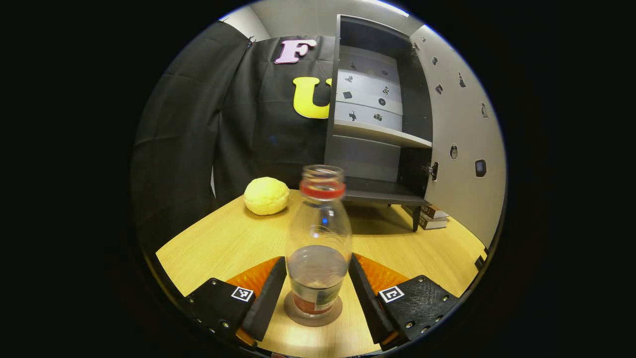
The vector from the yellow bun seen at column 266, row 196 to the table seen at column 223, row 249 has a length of 230 millimetres.
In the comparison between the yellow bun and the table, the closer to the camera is the table.
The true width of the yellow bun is 149 millimetres.
